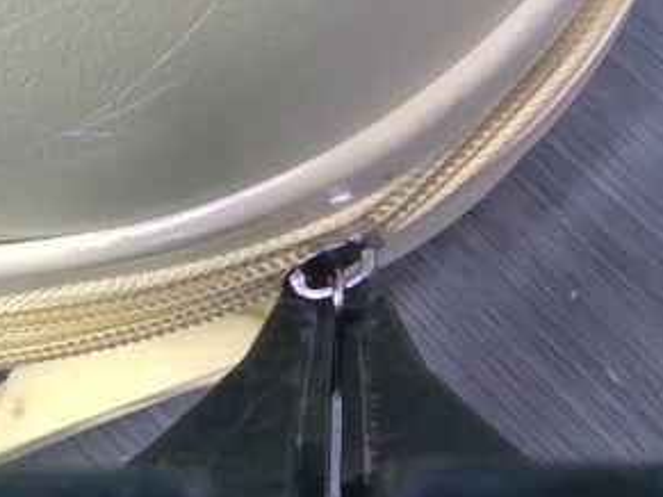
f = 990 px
Quick one: depth of the point at [370, 149]? Measure in centimeters. Roughly is fine. Reply in plain English.
=> Depth: 11 cm.
How far is the point at [101, 306] from where the picture was taken? Measure in centimeters. Roughly is fine. Reply in plain English.
=> It's about 11 cm away.
How far does the point at [133, 151] lie from the point of view of this shot? Measure in centimeters. Roughly is fine. Reply in plain English.
=> It's about 9 cm away.
